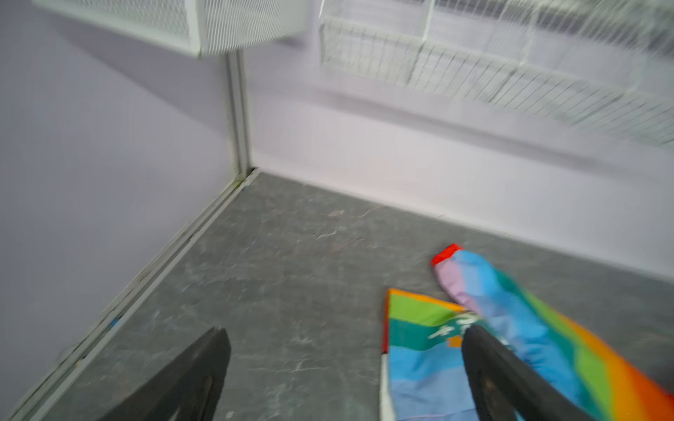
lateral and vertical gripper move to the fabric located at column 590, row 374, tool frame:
328 millimetres to the right / 233 millimetres down
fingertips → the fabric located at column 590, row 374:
419 millimetres
